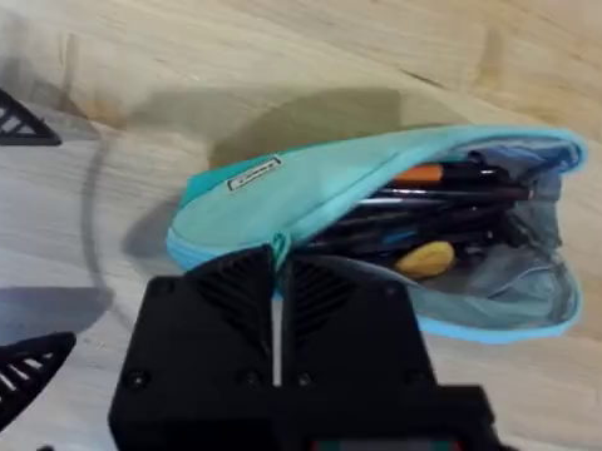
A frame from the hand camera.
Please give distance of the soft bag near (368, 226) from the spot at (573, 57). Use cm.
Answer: ~19.2 centimeters
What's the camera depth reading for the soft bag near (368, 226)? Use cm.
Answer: Close to 27.5 centimeters.
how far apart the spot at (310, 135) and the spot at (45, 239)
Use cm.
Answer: Close to 18.0 centimeters.
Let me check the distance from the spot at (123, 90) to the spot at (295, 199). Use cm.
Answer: I get 13.7 centimeters.
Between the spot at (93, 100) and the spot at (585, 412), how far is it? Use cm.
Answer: Straight line: 42.9 centimeters.
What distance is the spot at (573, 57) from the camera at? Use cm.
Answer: 32.3 centimeters from the camera.
